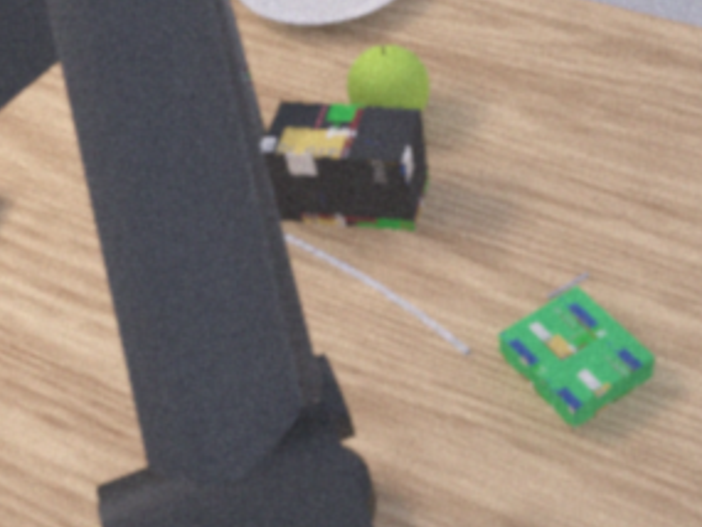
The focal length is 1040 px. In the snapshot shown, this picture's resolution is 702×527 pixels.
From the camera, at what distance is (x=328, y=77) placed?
3.445 feet

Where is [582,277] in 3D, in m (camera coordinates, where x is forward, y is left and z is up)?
(0.823, -0.187, -0.011)

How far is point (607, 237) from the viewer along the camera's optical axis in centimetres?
85.3

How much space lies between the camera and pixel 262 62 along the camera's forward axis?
108.1cm

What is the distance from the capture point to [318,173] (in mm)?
864

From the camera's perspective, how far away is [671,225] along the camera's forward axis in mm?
852

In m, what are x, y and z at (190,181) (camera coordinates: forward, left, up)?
(0.268, 0.040, 0.021)

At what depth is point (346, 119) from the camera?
875 mm

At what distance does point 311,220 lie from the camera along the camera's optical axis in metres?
0.91

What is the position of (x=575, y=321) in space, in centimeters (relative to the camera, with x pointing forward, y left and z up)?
(76.5, -16.8, -4.3)

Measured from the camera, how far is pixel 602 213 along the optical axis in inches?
34.37

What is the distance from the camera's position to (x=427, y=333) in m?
0.81
